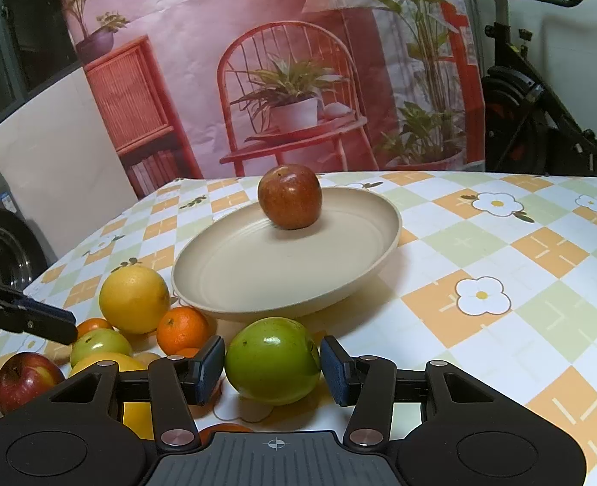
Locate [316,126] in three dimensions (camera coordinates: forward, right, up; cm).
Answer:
(91.7, 5.8, 34.9)

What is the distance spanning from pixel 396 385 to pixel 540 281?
17.2cm

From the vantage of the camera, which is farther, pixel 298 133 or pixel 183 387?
pixel 298 133

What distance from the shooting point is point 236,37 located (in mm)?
746

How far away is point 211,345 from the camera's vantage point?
119mm

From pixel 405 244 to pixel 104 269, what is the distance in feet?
1.218

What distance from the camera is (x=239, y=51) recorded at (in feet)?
2.517

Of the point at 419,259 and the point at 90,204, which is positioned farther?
the point at 90,204

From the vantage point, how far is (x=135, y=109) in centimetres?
76.0

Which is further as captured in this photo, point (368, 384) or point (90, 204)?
point (90, 204)

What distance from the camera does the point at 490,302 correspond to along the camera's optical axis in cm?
18.1

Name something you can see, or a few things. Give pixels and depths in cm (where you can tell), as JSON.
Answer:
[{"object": "checked flowered tablecloth", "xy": [502, 260], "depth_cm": 21.1}, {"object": "round green apple", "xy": [272, 359], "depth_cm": 12.1}, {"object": "shallow beige plate", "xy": [218, 268], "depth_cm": 29.2}, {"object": "big yellow citrus", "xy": [133, 299], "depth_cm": 21.5}, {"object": "smaller green fruit", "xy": [101, 346]}]

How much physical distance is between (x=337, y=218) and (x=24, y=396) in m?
0.304

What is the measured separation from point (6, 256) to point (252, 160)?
3.562 ft

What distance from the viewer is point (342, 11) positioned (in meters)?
0.767

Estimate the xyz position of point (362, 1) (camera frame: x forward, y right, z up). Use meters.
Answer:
(0.761, 0.211, 0.739)

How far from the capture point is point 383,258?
0.204 meters

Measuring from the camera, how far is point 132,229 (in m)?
0.481
